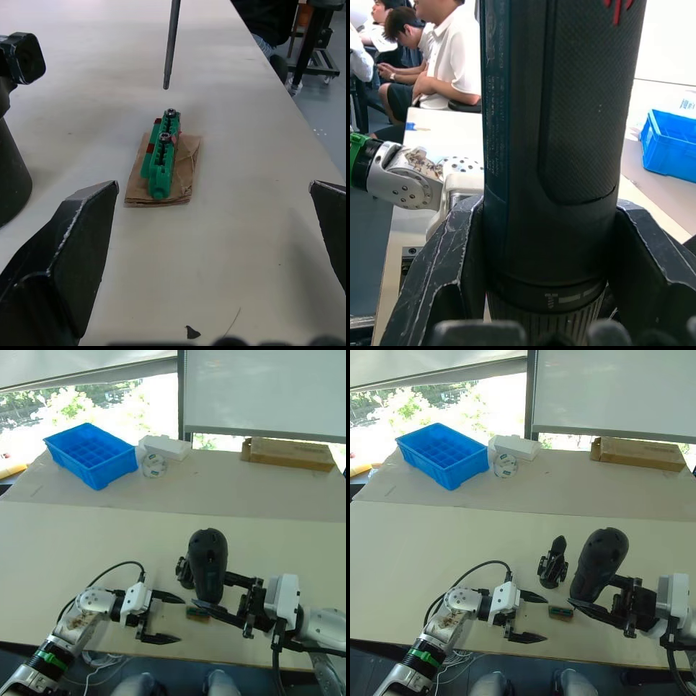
### Is the camera closer to the spot at 0,101 than to the green holder at pixel 161,156?
Yes

### how far is the green holder at pixel 161,156 from the spot at 109,253 in real life
Use cm. Leave out the unit.
4.5

### Compute the depth difference, the spot at 41,161 minus the spot at 302,288. Use cm. Leave out the unit.
4.8

### The spot at 53,135 and the spot at 109,253: which is further from the camera?
spot at 53,135

### How far from the spot at 53,135 is the spot at 298,161 (cm)? Leave out the unit.
12.4

### Checking: how far is the spot at 298,161 from my camera right now (cm)? Leave out the unit.
13.5

